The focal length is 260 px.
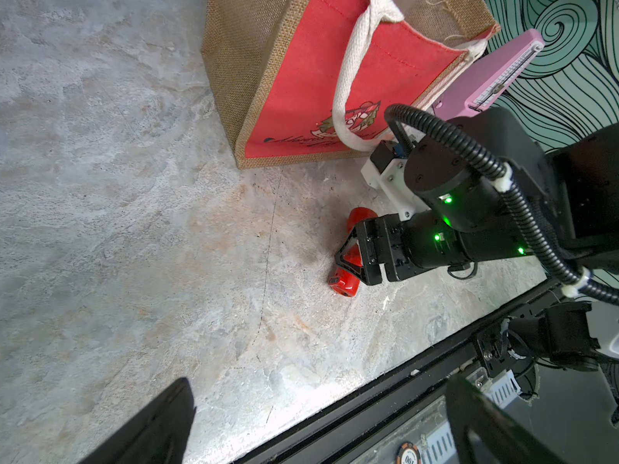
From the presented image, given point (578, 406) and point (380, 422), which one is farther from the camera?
point (578, 406)

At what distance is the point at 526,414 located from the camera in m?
0.439

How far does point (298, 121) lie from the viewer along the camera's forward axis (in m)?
0.319

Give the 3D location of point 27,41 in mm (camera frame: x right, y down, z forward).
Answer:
(-313, -198, 303)

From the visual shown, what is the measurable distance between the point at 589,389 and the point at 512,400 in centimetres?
27.3

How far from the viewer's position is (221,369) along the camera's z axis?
28.4cm

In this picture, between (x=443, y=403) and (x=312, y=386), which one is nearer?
(x=312, y=386)

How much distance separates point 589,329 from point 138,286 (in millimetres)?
586

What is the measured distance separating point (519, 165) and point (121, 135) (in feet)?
1.259

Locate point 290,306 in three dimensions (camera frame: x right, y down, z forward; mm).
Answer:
(-24, 90, 334)

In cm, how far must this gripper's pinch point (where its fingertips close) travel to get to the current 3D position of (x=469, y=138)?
13.3

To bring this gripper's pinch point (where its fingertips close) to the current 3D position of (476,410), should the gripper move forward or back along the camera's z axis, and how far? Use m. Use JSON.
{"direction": "back", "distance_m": 0.022}

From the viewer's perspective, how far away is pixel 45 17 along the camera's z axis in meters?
0.319

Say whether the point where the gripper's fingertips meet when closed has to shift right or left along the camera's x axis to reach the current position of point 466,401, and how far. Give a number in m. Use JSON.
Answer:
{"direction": "right", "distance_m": 0.045}

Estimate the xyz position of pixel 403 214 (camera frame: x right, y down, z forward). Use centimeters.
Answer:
(10.7, -1.8, 29.3)

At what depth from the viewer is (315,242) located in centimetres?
37.6

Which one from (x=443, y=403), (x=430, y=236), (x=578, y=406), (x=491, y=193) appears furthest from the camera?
(x=578, y=406)

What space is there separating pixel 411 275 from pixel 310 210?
174 millimetres

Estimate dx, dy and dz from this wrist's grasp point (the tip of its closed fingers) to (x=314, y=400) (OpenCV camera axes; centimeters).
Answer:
(0.3, 13.9, 21.7)

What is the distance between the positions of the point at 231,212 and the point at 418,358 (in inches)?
13.45

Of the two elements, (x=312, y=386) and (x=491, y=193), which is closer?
(x=491, y=193)

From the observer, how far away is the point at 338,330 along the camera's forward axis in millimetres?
351

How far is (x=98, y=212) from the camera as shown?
282 mm

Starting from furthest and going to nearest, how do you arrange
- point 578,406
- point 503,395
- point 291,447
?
point 578,406 → point 503,395 → point 291,447

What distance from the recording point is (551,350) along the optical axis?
0.401 meters

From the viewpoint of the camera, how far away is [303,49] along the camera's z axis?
9.36 inches

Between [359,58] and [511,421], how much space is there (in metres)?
0.239
